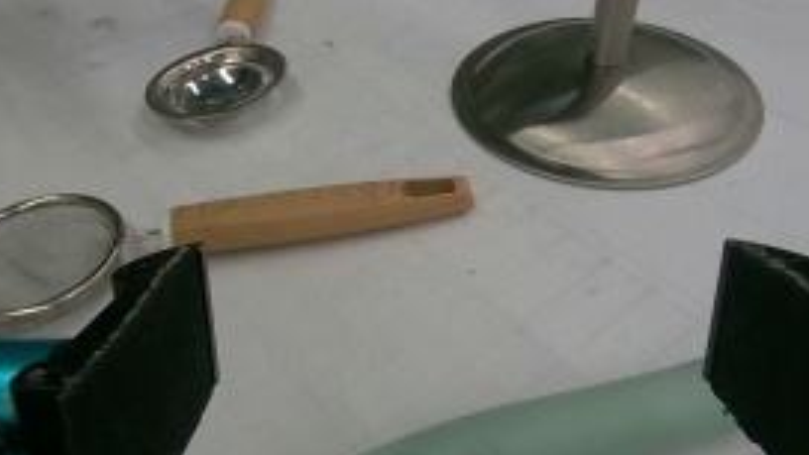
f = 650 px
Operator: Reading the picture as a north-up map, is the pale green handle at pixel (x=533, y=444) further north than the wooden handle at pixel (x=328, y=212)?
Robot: no
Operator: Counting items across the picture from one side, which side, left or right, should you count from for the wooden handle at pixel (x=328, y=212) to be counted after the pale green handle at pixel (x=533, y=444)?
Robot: right
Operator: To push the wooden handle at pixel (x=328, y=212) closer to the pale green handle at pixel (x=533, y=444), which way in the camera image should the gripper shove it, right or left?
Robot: right
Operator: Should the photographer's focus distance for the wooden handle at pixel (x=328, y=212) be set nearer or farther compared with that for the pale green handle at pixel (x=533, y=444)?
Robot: farther
